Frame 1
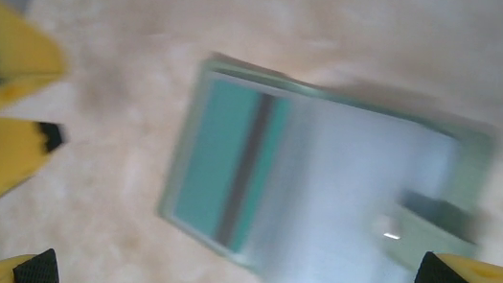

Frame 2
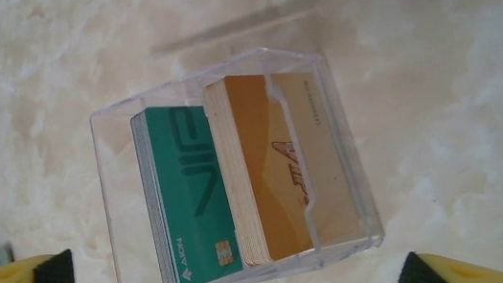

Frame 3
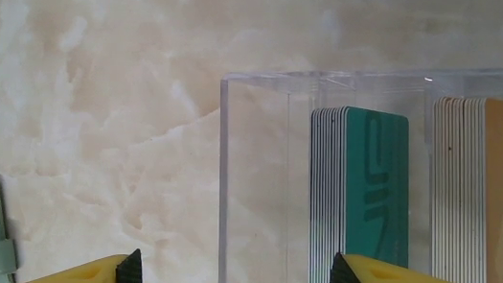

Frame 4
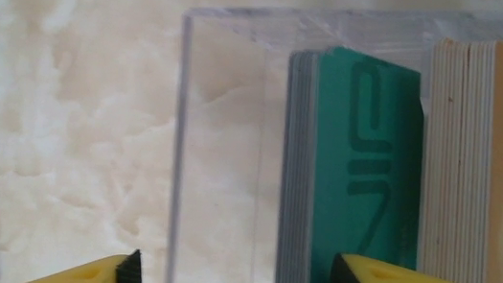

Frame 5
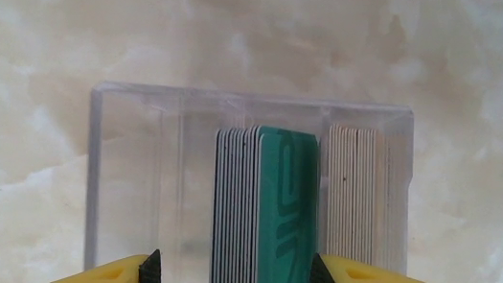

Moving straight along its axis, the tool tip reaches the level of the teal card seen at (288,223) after 1 inch.
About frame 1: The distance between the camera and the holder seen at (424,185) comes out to 6 inches.
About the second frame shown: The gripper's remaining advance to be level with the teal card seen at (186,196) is 3 inches.
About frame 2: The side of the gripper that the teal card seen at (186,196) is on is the left.
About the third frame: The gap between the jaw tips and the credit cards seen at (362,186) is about 2 inches.
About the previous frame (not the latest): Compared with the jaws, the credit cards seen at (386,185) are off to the right.
